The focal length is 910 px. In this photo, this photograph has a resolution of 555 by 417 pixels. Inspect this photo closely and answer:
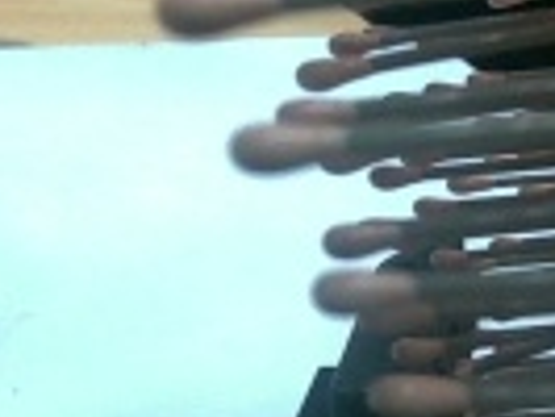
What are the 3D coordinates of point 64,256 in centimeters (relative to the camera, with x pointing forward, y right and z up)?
(31.7, -6.5, -1.6)

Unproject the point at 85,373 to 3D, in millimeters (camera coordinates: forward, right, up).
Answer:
(279, -53, -48)

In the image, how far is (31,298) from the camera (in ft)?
0.976

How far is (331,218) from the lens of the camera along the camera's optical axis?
379 millimetres

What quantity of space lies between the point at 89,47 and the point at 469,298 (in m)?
0.391

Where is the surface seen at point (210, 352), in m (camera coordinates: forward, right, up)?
(0.299, -0.020, -0.046)

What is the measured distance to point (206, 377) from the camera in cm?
29.0

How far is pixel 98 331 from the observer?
0.293 metres

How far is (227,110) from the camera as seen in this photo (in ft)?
1.384

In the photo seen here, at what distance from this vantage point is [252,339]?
12.17 inches

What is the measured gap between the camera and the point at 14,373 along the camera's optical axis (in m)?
0.272

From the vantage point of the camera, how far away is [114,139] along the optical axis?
0.378 m

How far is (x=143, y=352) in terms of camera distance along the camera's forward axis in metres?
0.292
